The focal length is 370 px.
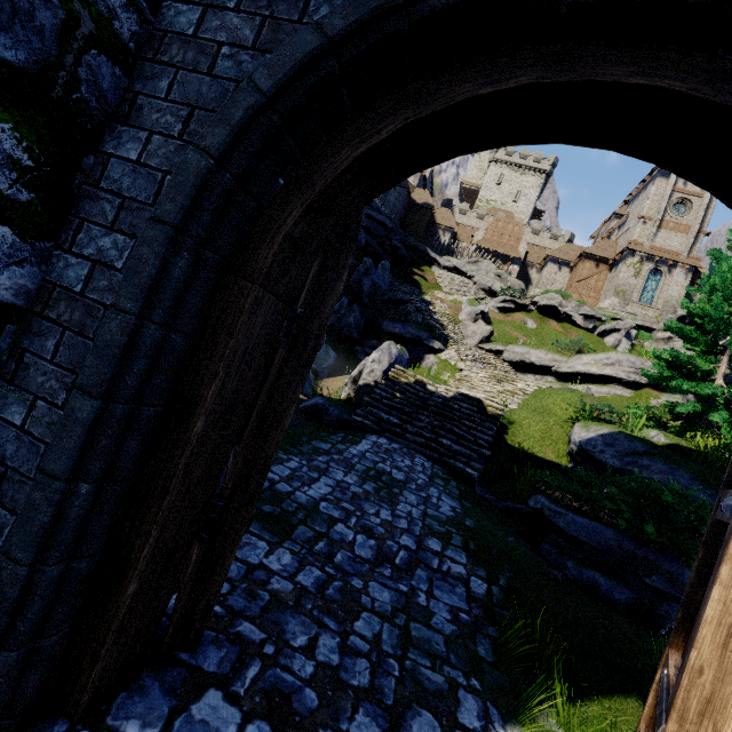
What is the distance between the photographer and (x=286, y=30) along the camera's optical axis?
1824 millimetres

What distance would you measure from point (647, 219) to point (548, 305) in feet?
61.2

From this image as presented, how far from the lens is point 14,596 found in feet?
4.72

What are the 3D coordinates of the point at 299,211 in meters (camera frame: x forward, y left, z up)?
(1.76, 0.32, 0.75)

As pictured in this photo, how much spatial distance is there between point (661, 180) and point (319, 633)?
50260 mm

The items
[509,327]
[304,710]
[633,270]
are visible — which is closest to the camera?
[304,710]

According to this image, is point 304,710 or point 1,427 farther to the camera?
point 304,710

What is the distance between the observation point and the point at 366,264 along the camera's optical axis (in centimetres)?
2772

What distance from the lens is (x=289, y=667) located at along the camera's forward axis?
2.42 m

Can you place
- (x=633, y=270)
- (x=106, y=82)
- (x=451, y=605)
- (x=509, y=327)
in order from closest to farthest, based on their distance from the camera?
(x=106, y=82), (x=451, y=605), (x=509, y=327), (x=633, y=270)

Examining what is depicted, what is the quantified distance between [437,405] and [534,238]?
189 feet

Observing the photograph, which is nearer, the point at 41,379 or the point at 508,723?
the point at 41,379

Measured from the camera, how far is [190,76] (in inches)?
74.7

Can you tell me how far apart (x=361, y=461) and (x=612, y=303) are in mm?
38442

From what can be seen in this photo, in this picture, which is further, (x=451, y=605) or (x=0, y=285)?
(x=451, y=605)

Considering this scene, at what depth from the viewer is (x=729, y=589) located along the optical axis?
1747 millimetres

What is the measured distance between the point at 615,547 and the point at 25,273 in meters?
7.80

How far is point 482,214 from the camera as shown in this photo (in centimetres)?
6009

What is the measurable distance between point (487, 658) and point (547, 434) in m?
10.5

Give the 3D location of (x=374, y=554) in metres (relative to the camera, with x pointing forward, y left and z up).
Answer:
(4.47, -0.10, -2.30)

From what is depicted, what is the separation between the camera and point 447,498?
7023mm

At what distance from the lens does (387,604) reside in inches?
140

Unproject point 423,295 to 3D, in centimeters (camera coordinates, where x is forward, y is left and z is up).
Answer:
(2967, -468, 570)
